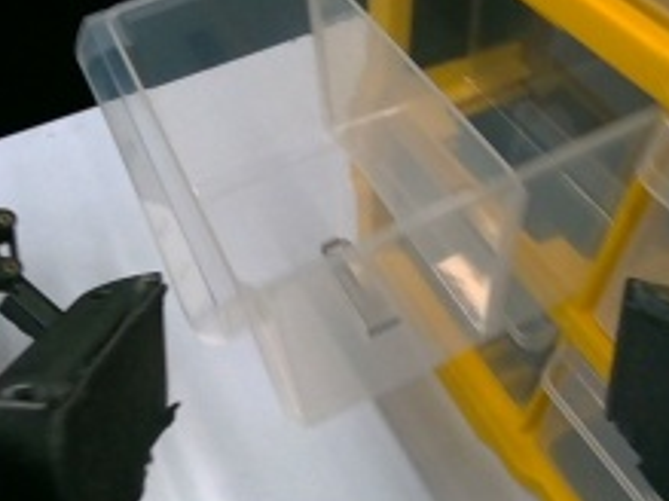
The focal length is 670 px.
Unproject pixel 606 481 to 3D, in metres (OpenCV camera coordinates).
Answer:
(0.104, 0.089, 0.254)

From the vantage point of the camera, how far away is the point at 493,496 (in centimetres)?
30.2

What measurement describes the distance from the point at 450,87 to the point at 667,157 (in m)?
0.15

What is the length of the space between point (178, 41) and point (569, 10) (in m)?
0.12

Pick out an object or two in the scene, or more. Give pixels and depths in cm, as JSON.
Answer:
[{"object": "drawer", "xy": [288, 206], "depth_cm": 41.6}]

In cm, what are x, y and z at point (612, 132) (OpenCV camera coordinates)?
(6.4, -2.7, 15.4)

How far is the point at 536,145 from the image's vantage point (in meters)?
0.28

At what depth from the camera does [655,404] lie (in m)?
0.09

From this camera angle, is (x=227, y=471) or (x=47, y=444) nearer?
(x=47, y=444)

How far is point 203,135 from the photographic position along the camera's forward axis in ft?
0.81

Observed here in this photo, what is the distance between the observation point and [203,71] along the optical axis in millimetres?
228

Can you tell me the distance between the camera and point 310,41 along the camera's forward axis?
24.0 cm

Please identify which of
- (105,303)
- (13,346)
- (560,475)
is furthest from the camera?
(13,346)

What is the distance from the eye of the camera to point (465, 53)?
282mm

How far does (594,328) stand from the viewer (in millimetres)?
215

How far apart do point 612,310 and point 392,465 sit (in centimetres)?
14.5

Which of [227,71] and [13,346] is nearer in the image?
[227,71]

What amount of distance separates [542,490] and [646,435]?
0.696ft
